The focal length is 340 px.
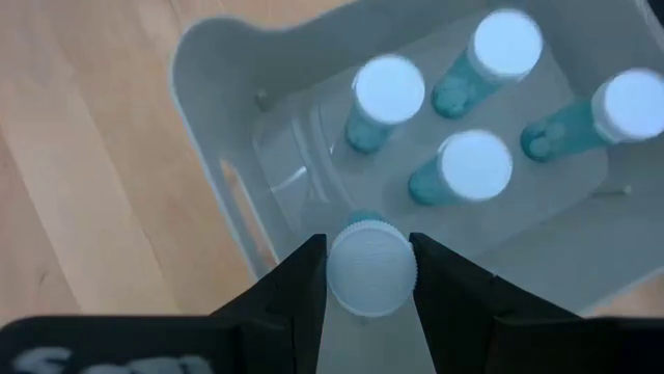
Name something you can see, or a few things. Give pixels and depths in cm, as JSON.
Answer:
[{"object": "white bin", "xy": [224, 62], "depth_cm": 12.7}, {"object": "teal bottle", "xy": [369, 264], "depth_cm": 9.5}]

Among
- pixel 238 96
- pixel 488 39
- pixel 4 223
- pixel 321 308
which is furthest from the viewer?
pixel 4 223

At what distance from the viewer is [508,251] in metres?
0.174

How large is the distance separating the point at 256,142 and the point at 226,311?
133 millimetres

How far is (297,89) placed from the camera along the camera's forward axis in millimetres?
184

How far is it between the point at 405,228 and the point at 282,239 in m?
0.066

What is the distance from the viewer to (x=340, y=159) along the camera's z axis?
185mm

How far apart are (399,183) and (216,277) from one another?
11.1 centimetres

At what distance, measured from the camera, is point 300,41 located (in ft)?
0.471

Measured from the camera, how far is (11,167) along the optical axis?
18.1 cm

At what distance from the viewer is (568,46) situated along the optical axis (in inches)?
7.14

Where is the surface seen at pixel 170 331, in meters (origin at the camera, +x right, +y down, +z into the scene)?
(-0.017, 0.015, 0.035)

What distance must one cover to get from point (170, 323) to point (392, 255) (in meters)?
0.069

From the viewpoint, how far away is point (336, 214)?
0.598ft

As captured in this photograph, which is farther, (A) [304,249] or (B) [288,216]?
(B) [288,216]

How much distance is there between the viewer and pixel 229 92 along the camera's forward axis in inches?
5.63

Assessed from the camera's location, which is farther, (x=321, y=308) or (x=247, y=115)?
(x=247, y=115)

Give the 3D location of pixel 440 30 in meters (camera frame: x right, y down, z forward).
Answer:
(0.062, -0.091, 0.193)
